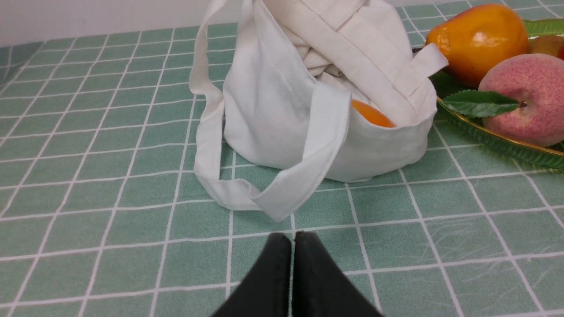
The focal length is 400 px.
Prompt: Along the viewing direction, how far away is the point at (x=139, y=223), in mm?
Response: 309 mm.

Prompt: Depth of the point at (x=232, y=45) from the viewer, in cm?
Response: 52.9 cm.

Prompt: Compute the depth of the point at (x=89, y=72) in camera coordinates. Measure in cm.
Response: 49.5 cm.

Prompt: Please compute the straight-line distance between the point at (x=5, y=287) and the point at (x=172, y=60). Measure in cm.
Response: 32.3 cm.

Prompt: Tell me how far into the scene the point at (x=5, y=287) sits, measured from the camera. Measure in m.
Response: 0.273 m.

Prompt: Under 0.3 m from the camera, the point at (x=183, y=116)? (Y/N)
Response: N.

